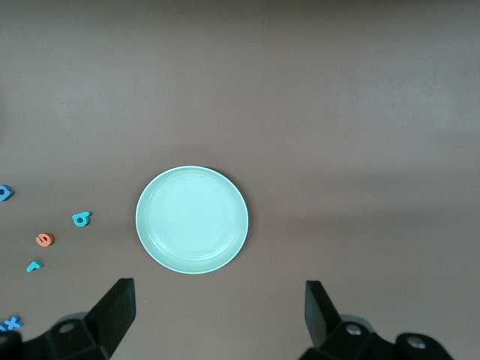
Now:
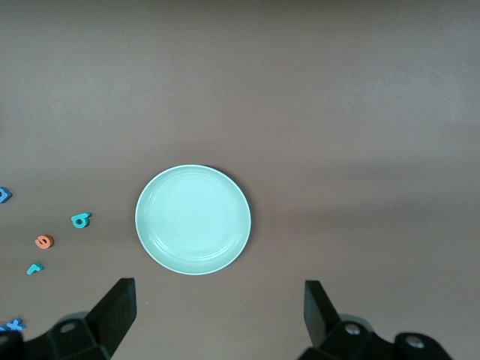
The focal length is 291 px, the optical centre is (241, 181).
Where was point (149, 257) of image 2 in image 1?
[148, 256]
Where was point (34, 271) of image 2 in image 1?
[34, 269]
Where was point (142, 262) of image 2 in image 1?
[141, 261]
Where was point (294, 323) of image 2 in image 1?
[289, 323]
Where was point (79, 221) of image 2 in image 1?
[80, 220]
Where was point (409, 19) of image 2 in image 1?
[402, 31]
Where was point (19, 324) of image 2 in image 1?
[16, 321]
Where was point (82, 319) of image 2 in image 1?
on the gripper
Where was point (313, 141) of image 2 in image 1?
[309, 145]
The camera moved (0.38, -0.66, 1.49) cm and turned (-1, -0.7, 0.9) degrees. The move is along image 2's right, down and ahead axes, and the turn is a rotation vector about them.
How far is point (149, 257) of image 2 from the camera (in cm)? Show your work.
Match in image 1: (148, 256)
Lens distortion: small
Corrected for the turn = (148, 256) rotated by (1, 0.7, -0.9) degrees = (153, 252)
Shift in y = 252 − 257 = -5 px, too small to triangulate
Depth ≈ 54.0 cm
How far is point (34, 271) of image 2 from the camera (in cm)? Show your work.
Match in image 1: (34, 269)
Lens distortion: small
Corrected for the turn = (34, 269) rotated by (1, 0.7, -0.9) degrees = (42, 266)
Shift in x = 42 − 34 = 8 px, too small to triangulate
Depth ≈ 54.3 cm
